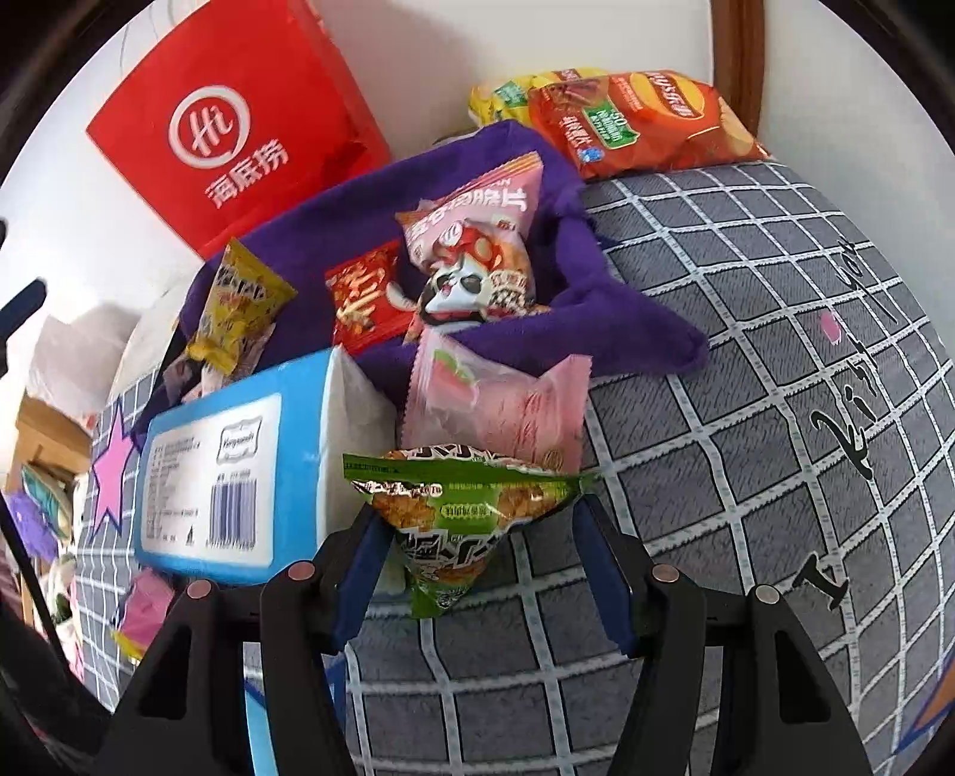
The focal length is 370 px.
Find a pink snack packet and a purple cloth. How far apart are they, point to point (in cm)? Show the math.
Pink snack packet: at (469, 400), depth ≈ 13.0 cm
Purple cloth: at (601, 319), depth ≈ 13.3 cm
Difference in the image plane ≈ 5.9 cm
Depth difference = 13.3 − 13.0 = 0.3 cm
Distance = √(difference in the image plane² + depth difference²) = √(5.9² + 0.3²) = 5.9 cm
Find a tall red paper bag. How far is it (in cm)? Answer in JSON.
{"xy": [227, 149], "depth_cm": 19.9}
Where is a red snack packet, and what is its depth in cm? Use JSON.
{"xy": [373, 311], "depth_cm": 18.8}
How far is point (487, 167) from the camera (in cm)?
22.7
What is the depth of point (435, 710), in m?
0.110
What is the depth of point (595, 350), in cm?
14.2
